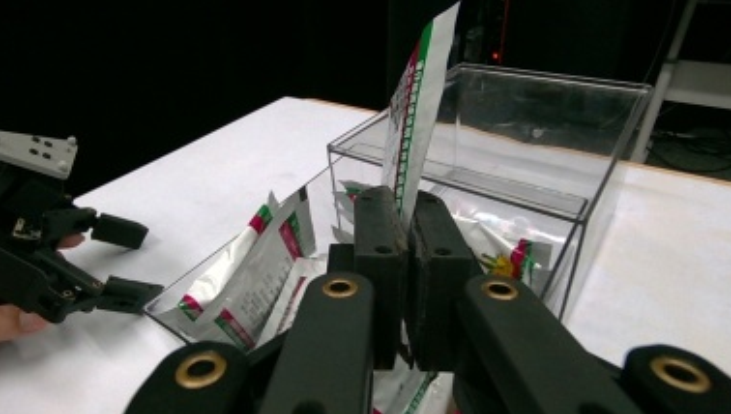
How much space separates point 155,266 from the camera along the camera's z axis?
35.1 cm

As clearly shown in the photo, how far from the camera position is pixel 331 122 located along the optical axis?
0.570m

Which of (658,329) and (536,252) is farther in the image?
(658,329)

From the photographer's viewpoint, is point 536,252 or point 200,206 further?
point 200,206

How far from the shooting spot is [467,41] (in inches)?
69.48

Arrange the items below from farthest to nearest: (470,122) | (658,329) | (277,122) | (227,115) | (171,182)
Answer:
(227,115) > (277,122) > (171,182) > (470,122) > (658,329)

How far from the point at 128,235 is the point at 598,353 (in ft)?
1.209

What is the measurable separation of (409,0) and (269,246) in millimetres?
1603

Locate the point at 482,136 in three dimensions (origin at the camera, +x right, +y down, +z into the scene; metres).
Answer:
(0.112, -0.068, 0.407)

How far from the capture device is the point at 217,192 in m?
0.441

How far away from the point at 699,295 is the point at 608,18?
51.86 inches

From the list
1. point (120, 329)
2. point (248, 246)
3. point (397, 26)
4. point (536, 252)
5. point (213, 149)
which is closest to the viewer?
point (248, 246)

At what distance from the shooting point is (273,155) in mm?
500

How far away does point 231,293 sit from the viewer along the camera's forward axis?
18.4 cm

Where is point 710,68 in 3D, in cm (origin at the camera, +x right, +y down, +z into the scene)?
(118.0, -47.4, 144.3)

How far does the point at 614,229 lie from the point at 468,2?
5.280 feet

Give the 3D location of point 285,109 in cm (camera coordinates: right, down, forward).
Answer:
(-11.9, -14.5, 62.2)

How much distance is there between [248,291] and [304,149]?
331 mm

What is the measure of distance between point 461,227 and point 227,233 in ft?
0.763

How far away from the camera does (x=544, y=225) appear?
8.34 inches

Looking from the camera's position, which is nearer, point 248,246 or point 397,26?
point 248,246

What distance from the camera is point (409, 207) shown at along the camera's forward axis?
97 millimetres

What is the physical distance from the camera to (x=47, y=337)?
11.60 inches
